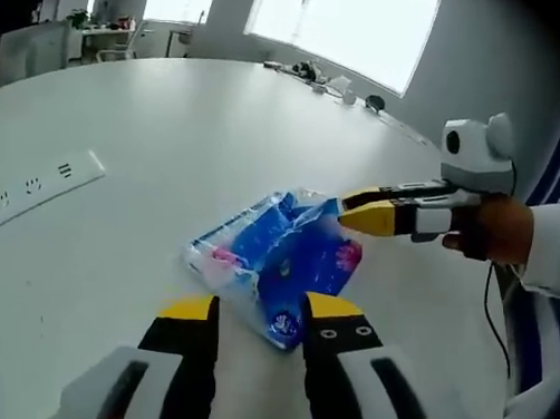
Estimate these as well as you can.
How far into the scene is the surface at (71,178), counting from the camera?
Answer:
16.2 centimetres or so.
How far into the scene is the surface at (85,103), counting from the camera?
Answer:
26.7 centimetres or so.
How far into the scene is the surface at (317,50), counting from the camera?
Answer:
181.9 centimetres or so.
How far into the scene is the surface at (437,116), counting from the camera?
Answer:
153.2 centimetres or so.
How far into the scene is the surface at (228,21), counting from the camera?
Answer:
198.9 centimetres or so.
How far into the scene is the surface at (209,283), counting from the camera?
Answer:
14.5 centimetres or so.
